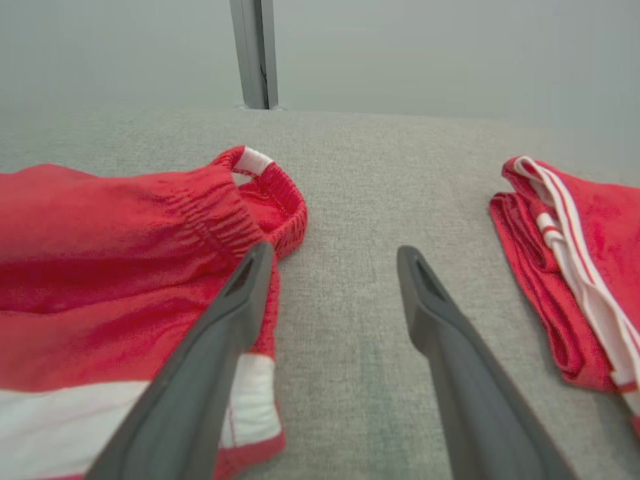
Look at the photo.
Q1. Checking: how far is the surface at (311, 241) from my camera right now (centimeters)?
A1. approx. 17.6 centimeters

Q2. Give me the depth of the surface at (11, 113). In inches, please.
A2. approx. 11.9 inches

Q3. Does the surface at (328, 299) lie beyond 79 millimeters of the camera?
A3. yes

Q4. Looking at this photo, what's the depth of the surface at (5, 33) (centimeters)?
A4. approx. 52.9 centimeters

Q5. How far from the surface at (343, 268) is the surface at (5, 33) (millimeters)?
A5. approx. 734 millimeters

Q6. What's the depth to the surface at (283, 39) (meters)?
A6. approx. 0.523 meters

